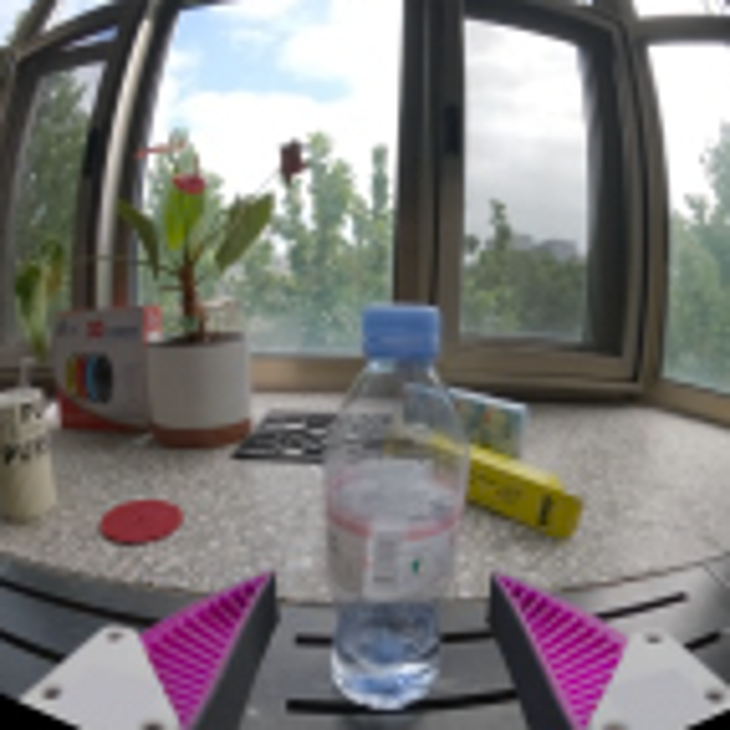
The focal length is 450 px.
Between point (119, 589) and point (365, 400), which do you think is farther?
point (119, 589)

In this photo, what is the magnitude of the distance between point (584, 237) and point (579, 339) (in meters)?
0.261

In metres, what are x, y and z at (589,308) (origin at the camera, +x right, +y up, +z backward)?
(0.567, 0.155, -1.032)

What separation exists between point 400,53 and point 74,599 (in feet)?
3.888

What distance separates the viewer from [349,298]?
1012 mm

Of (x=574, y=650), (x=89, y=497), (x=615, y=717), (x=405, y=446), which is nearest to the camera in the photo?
(x=615, y=717)

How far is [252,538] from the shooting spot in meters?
0.377

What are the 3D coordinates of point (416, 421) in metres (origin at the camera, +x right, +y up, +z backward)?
(0.019, -0.021, -0.169)

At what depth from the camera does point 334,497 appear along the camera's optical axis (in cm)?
17.6

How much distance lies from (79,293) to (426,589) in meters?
1.015

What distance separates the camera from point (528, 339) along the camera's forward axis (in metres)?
1.022

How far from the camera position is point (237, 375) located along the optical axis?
63.7 cm

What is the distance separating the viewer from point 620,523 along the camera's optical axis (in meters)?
0.405

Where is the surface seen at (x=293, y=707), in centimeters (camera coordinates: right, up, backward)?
(-4.4, -19.5, -19.9)

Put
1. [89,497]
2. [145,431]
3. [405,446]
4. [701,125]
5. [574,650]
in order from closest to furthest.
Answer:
[574,650], [405,446], [89,497], [145,431], [701,125]

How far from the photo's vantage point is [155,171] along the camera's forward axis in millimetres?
931

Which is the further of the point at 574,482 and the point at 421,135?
the point at 421,135

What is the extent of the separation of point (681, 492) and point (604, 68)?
108.9 centimetres

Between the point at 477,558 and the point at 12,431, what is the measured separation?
1.524 feet

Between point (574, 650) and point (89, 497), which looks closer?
point (574, 650)

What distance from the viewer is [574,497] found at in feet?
1.241

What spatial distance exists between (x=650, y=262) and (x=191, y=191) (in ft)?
3.289

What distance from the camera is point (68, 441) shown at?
60.8 centimetres
